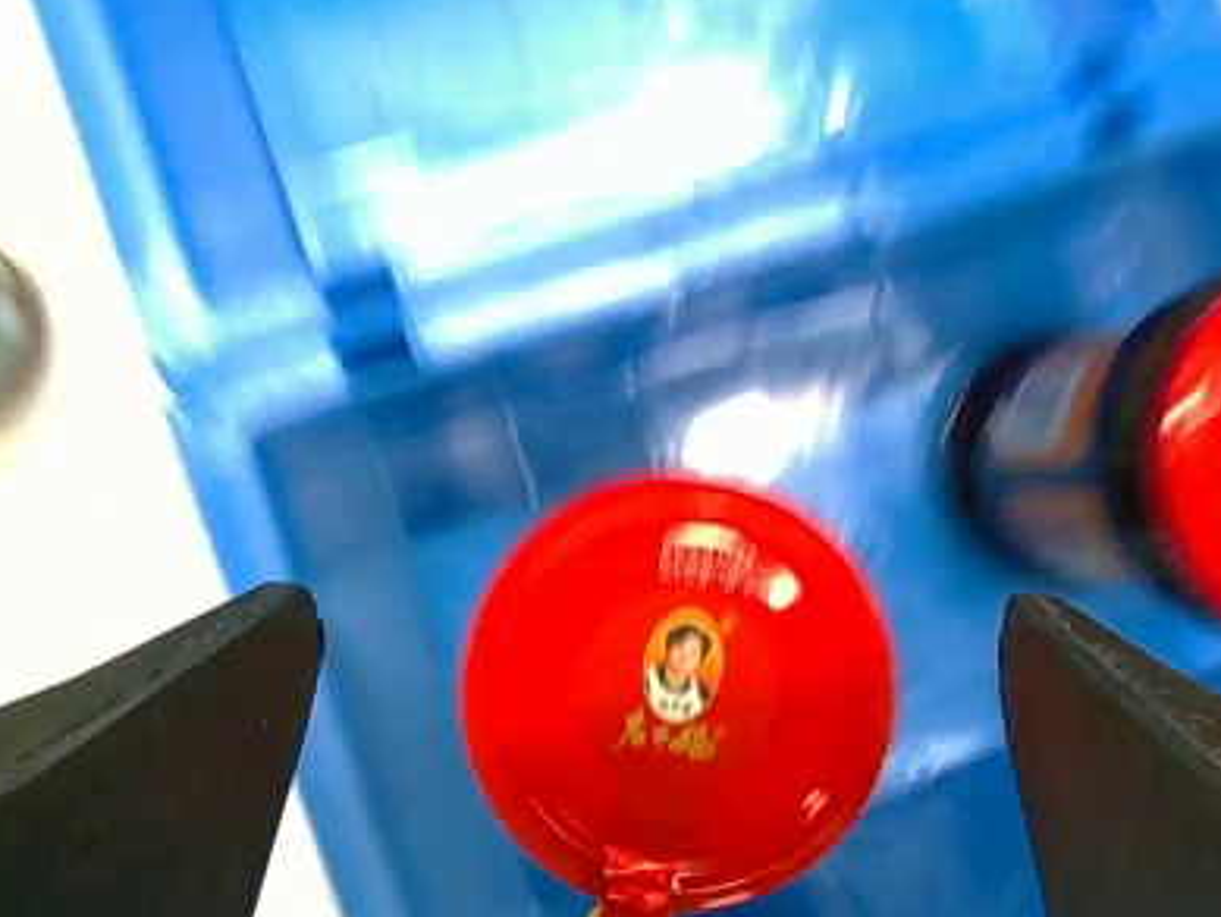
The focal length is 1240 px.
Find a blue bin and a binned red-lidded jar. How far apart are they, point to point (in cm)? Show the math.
Blue bin: at (582, 98), depth ≈ 32.3 cm
Binned red-lidded jar: at (679, 654), depth ≈ 18.6 cm
Difference across the image ≈ 12.9 cm
Depth difference = 32.3 − 18.6 = 13.7 cm
Total distance = √(difference across the image² + depth difference²) = √(12.9² + 13.7²) = 18.8 cm
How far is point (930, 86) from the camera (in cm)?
33.0
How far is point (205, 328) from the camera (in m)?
0.207
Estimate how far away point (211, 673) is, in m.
0.120
